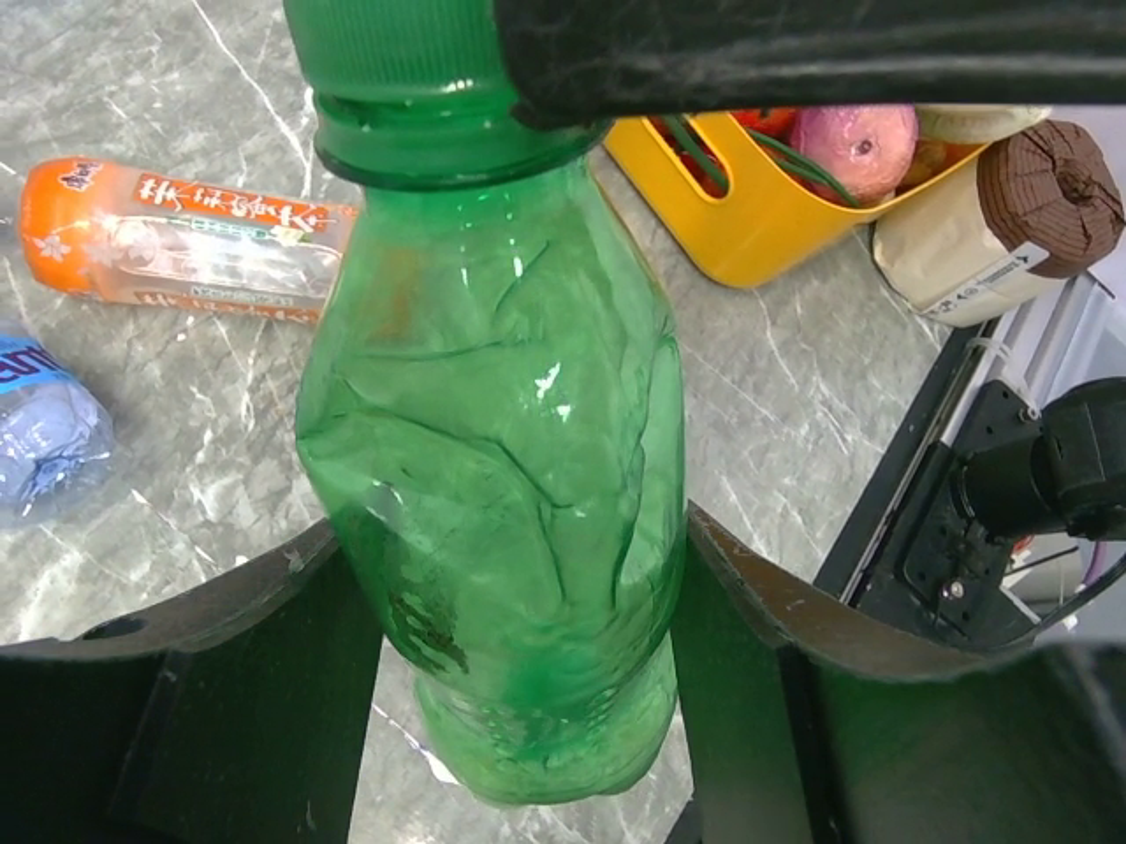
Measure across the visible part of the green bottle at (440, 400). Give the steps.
Physical size ≈ 5.5 cm
Opposite edges: (298, 405), (682, 394)
Apparent size = √((682 − 298)² + (405 − 394)²) = 384 px
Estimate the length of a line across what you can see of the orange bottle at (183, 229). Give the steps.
Physical size ≈ 5.9 cm
Opposite edges: (170, 304), (193, 181)
Apparent size = √((193 − 170)² + (304 − 181)²) = 125 px
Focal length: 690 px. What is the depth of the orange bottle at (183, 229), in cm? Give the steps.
Distance from the camera = focal length × physical size ÷ apparent size = 690 × 5.9 ÷ 125 = 32.6 cm
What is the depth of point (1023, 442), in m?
0.443
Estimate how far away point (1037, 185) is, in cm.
43.9
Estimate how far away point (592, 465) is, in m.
0.087
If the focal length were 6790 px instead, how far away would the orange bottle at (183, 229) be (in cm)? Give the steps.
Distance from the camera = focal length × physical size ÷ apparent size = 6790 × 5.9 ÷ 125 = 320.5 cm
